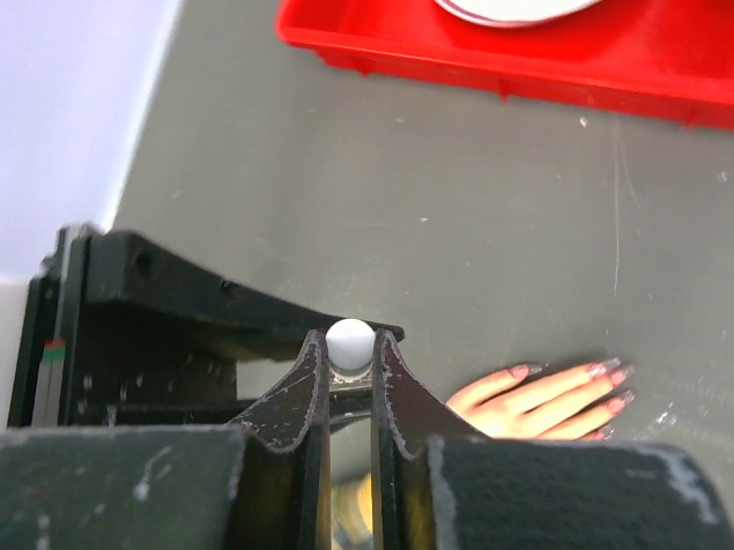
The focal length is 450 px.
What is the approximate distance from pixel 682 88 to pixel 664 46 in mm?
108

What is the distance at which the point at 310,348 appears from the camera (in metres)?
0.123

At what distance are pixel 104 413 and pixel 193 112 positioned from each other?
52.2 cm

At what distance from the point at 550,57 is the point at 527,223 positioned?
0.154 metres

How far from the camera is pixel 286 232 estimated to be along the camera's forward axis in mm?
489

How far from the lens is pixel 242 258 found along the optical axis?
0.506m

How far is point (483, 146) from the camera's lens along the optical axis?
0.422m

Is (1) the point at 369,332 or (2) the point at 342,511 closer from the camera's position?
(1) the point at 369,332

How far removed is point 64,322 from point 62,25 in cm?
58.1

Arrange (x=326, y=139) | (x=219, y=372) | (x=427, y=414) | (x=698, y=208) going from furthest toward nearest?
1. (x=326, y=139)
2. (x=698, y=208)
3. (x=219, y=372)
4. (x=427, y=414)

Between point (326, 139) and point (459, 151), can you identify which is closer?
point (459, 151)

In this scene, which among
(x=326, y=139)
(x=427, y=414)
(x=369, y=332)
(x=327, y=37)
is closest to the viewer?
(x=427, y=414)

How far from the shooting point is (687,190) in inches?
14.04

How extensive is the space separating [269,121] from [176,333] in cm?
41.3

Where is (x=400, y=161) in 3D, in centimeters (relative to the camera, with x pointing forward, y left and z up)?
(45.1, -3.3, 11.3)

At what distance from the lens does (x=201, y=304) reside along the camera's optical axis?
14.5cm

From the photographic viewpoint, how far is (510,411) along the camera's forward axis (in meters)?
0.355

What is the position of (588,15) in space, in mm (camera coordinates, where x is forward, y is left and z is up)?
(400, -197, 231)

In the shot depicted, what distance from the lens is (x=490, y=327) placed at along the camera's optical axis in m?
0.399

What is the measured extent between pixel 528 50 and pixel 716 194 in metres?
0.201

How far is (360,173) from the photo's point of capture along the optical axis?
0.466 m

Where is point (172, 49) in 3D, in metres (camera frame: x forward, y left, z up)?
(0.590, 0.254, 0.296)
